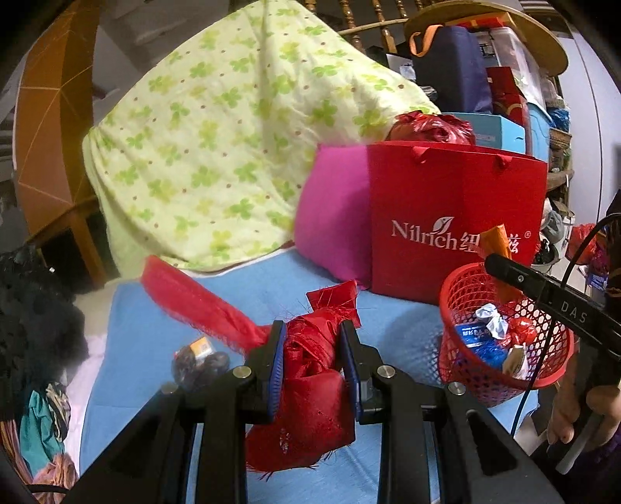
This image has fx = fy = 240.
Input: At what distance from the camera does the crumpled red cloth scrap near (311,384) appear in millimeters? Format: JSON
Output: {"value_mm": 88}
Input: How far off is the small dark packet near (200,359) from whoever took this picture in millimeters? Format: JSON
Output: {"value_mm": 363}
Input: depth from camera for the blue sheet near (148,333)
Answer in millimeters. Format: JSON
Output: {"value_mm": 532}
Input: Estimate the distance between the camera and the green clover-print quilt near (217,140). Answer in millimeters. Format: JSON
Output: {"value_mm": 884}
Input: What's the depth to the spot at pixel (217,174) in millimeters? Format: JSON
Output: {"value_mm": 931}
Input: Can you see whether the pink pillow near (334,217) or the red Nilrich paper bag near (454,217) is farther from the camera? Format: JSON
Output: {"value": "pink pillow"}
